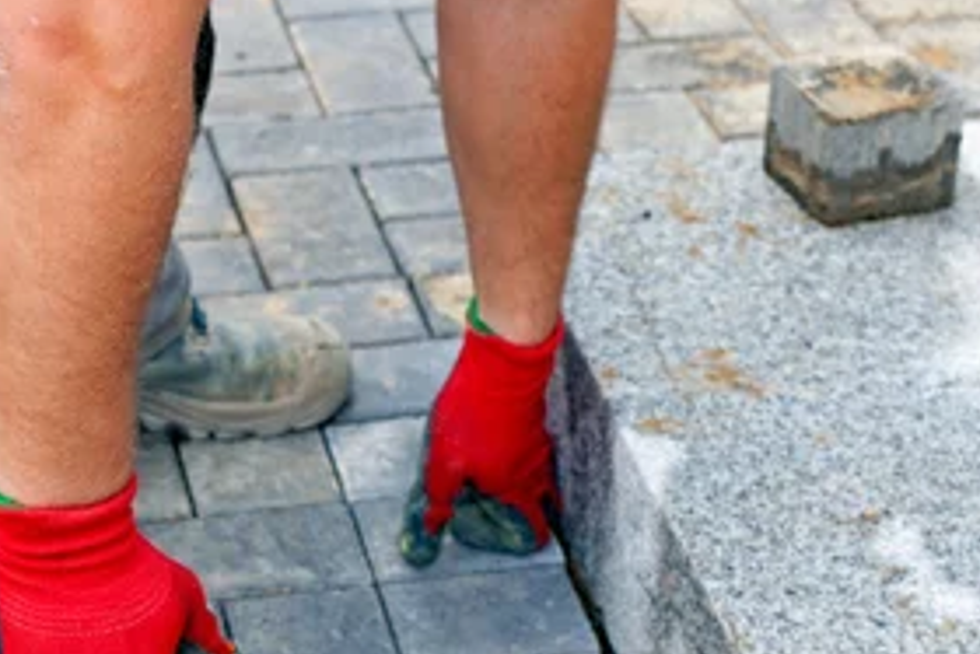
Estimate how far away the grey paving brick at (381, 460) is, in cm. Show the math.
Edges: (326, 435), (423, 435)
Physical size ≈ 12.2 cm
Apparent size = 423 − 326 = 97 px
Focal length ≈ 2460 px
Distance from the camera = focal length × physical size ÷ apparent size = 2460 × 12.2 ÷ 97 = 309.4 cm
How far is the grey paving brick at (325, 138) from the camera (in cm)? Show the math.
Edges: (214, 148), (441, 133)
Physical size ≈ 35.3 cm
Apparent size = √((441 − 214)² + (148 − 133)²) = 227 px
Distance from the camera = focal length × physical size ÷ apparent size = 2460 × 35.3 ÷ 227 = 382.5 cm
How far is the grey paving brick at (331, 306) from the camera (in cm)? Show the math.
Edges: (214, 317), (415, 302)
Physical size ≈ 27.7 cm
Apparent size = √((415 − 214)² + (317 − 302)²) = 202 px
Distance from the camera = focal length × physical size ÷ apparent size = 2460 × 27.7 ÷ 202 = 337.3 cm
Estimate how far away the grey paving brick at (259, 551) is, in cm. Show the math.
Edges: (155, 542), (353, 524)
Physical size ≈ 23.7 cm
Apparent size = √((353 − 155)² + (542 − 524)²) = 199 px
Distance from the camera = focal length × physical size ÷ apparent size = 2460 × 23.7 ÷ 199 = 293.0 cm
